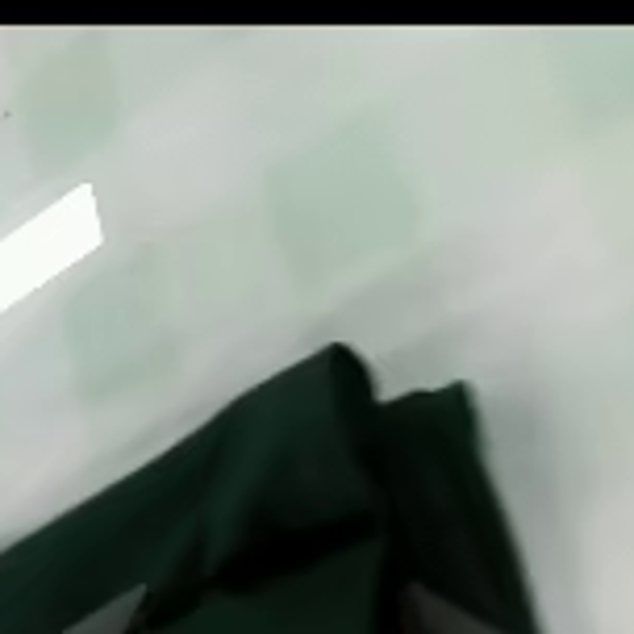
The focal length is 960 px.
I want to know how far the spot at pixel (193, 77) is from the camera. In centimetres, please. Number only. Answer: 28.5
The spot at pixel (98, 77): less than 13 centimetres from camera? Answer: No.
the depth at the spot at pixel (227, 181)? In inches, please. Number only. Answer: 10.7
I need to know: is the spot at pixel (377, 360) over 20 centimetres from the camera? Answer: Yes.
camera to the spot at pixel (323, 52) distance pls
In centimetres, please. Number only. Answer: 26.5
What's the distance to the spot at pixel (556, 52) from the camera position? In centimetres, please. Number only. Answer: 23.3
